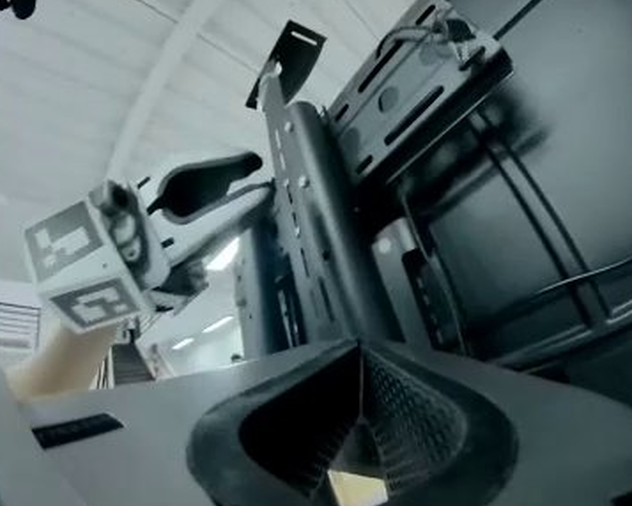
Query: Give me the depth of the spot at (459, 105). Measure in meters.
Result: 0.190 meters
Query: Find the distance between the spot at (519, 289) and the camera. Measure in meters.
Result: 0.204 meters
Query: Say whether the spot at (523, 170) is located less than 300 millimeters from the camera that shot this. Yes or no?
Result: Yes
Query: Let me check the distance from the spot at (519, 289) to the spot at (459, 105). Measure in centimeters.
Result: 18.0 centimeters
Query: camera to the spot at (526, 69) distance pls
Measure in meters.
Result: 0.183 meters
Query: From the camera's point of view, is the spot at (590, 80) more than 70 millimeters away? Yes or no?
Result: Yes
